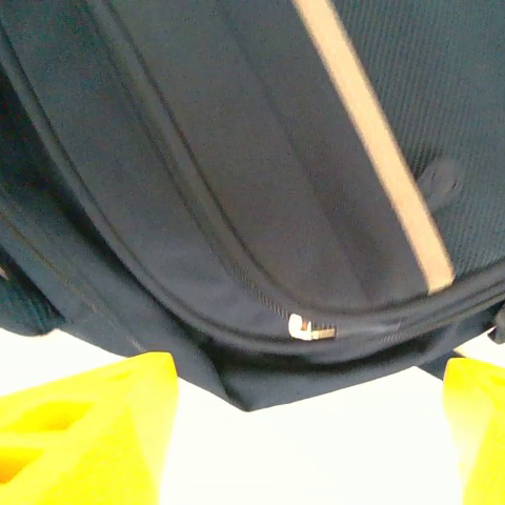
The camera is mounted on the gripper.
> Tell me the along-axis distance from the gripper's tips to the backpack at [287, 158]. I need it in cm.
Approx. 6.5 centimetres.
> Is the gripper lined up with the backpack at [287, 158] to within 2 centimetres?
No.
